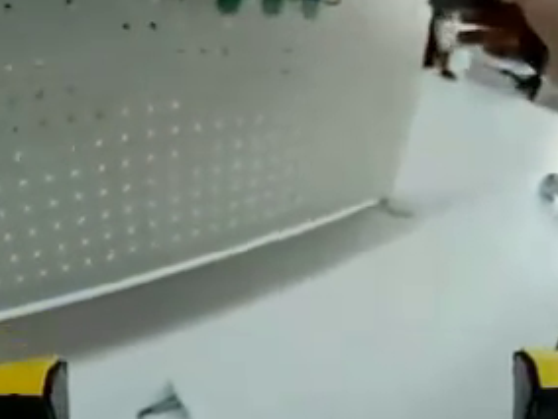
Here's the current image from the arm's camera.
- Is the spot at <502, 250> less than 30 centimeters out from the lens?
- no
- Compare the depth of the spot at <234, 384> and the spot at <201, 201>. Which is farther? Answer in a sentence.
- Checking the spot at <234, 384> against the spot at <201, 201>, the farther from the camera turns out to be the spot at <201, 201>.
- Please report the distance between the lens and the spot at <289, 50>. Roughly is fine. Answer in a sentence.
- The camera sees the spot at <289, 50> at a depth of 43 centimeters.
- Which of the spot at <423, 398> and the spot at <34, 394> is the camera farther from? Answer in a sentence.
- Comparing the spot at <34, 394> and the spot at <423, 398>, the more distant object is the spot at <423, 398>.
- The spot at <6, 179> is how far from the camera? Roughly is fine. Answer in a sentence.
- The range from the camera to the spot at <6, 179> is 31 centimeters.
